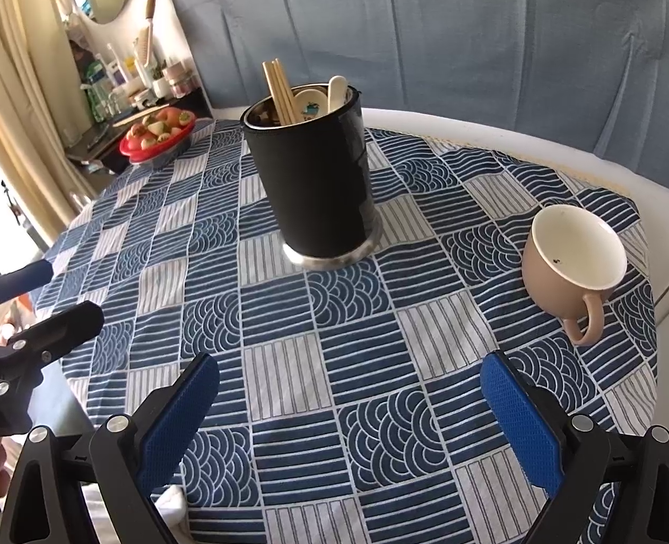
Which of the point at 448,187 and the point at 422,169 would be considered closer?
the point at 448,187

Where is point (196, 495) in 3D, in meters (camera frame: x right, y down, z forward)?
(-0.119, 0.190, 0.211)

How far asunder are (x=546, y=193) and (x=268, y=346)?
0.369 m

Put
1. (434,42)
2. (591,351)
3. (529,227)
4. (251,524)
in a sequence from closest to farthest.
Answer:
1. (251,524)
2. (591,351)
3. (529,227)
4. (434,42)

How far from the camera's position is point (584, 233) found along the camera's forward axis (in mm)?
241

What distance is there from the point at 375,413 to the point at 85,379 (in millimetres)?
347

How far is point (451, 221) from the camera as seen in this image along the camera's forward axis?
1.159 ft

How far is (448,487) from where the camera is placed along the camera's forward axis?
0.623 ft

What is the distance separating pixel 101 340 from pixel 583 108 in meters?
0.743

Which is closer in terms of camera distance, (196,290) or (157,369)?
(157,369)

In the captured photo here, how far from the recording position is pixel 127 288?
1.237 ft

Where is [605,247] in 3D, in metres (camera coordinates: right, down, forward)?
(0.247, -0.021, 0.222)

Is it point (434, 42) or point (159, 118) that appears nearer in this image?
point (434, 42)

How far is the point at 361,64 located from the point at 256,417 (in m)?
0.558

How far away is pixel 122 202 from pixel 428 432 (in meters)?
0.661

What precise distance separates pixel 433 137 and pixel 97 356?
57.9cm

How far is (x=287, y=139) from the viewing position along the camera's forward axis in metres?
0.233

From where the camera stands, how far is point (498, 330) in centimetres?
25.9

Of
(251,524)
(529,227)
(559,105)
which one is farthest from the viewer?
(559,105)

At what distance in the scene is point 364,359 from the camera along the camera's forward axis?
0.891 ft

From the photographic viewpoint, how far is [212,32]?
581mm

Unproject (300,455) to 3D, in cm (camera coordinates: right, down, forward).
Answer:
(-2.8, 14.4, 22.7)

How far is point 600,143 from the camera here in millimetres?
348
